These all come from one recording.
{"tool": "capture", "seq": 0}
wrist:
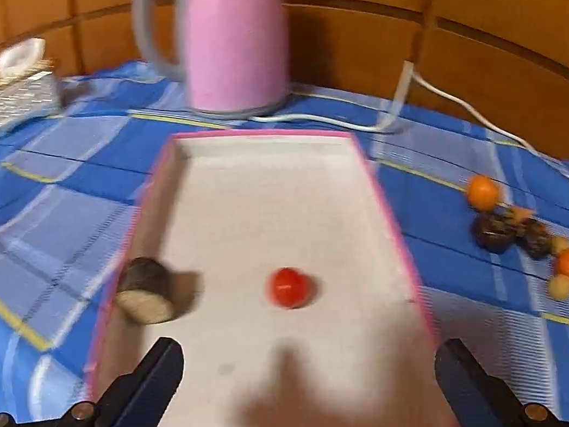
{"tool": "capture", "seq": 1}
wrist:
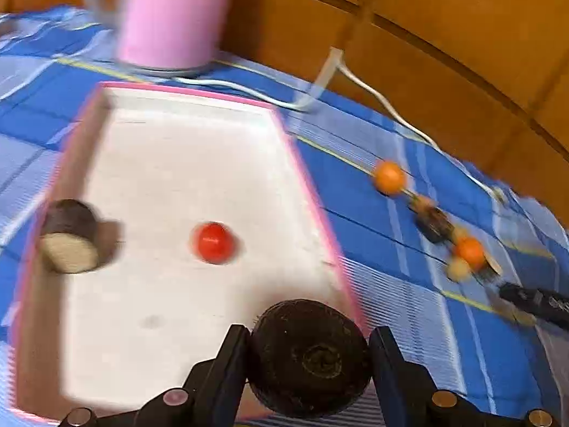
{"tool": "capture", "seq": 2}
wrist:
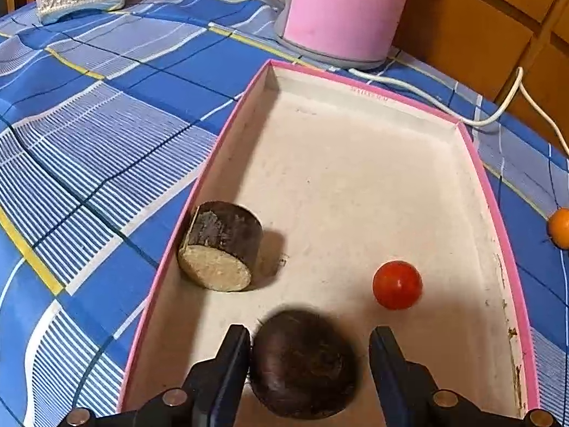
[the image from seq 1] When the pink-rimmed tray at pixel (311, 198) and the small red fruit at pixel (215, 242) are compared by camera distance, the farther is the pink-rimmed tray.
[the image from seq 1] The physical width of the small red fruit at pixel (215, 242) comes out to 0.026 m.
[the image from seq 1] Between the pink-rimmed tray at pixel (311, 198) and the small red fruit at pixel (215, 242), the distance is 0.088 m.
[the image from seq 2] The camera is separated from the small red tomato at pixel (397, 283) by 0.160 m.
